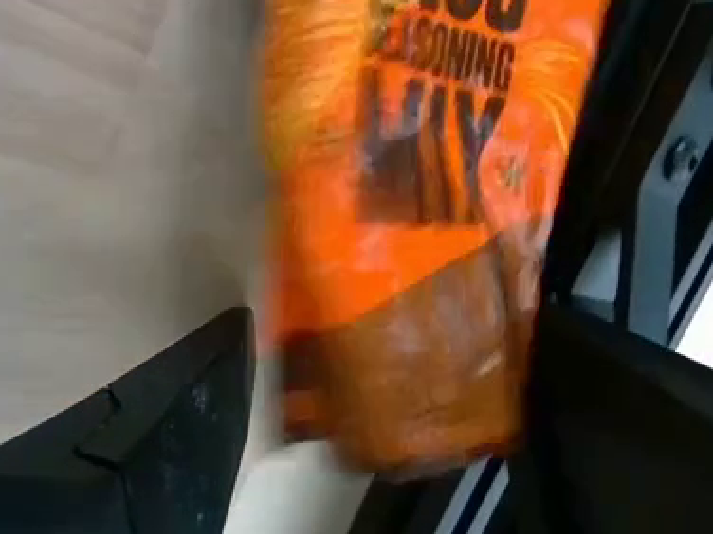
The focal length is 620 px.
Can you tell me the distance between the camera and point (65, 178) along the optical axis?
8.9 centimetres

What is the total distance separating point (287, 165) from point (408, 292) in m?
0.025

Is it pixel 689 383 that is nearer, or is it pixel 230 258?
pixel 689 383

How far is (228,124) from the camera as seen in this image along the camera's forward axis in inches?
3.90

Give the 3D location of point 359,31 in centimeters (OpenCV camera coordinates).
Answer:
(0.0, -3.1, 7.9)

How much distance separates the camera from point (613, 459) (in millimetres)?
85

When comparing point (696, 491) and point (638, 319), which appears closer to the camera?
point (696, 491)

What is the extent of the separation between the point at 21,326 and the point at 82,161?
0.093 ft

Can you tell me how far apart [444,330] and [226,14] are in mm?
58

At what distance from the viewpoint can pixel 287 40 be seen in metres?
0.078

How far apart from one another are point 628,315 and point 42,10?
0.121 m

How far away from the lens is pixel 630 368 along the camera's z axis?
8.0 cm

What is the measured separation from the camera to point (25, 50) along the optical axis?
0.079 metres

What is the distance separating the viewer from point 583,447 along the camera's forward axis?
0.093m

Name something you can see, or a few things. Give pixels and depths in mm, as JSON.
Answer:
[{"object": "black frame rail", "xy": [660, 144], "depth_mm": 120}, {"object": "orange taco seasoning packet", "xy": [414, 182], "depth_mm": 86}]

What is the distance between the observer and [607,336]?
0.296ft

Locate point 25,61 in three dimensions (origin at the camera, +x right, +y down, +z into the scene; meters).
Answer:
(-0.044, -0.027, 0.080)

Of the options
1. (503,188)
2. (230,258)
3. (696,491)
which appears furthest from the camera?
(230,258)
